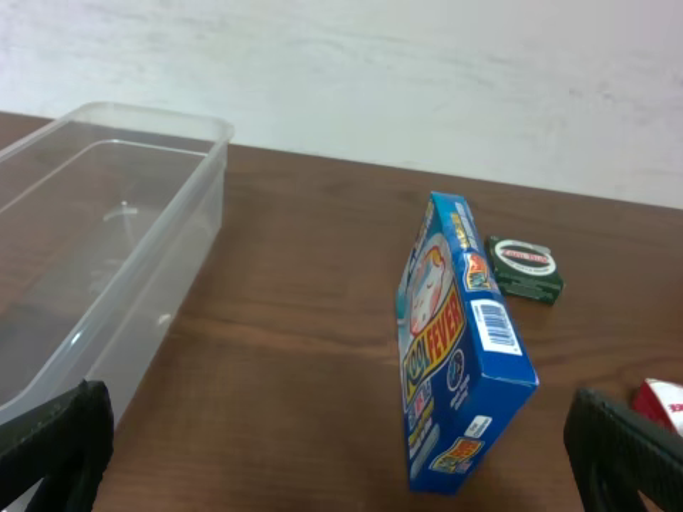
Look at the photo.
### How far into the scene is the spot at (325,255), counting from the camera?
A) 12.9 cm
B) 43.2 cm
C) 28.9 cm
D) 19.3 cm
B

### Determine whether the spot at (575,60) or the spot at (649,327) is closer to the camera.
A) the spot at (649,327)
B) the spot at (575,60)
A

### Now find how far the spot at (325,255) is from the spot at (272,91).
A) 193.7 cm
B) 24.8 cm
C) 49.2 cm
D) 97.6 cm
B

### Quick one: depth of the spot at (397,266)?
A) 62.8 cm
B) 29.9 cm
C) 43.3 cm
C

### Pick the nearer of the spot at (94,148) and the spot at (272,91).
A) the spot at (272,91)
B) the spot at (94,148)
B

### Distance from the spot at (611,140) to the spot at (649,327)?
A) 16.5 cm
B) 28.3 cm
B

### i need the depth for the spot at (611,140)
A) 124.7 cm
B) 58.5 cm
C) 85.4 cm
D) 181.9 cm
B

